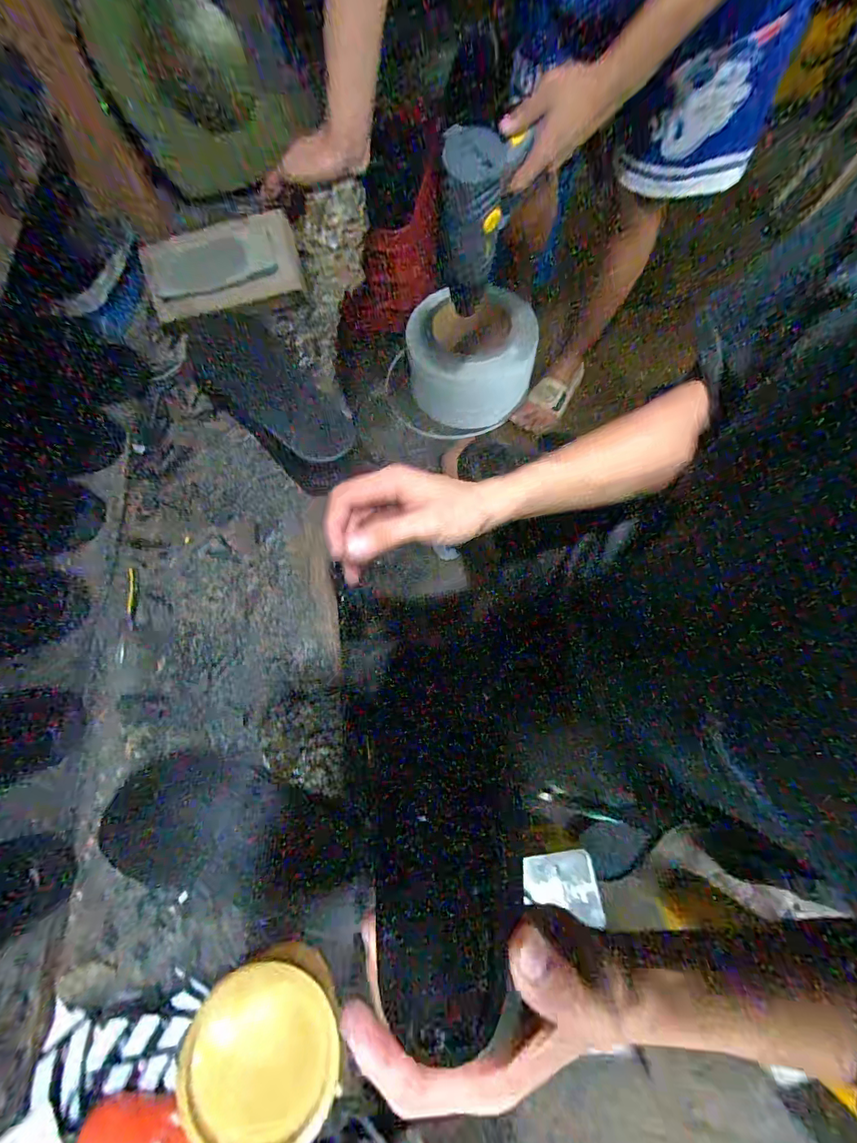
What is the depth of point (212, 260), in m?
0.521
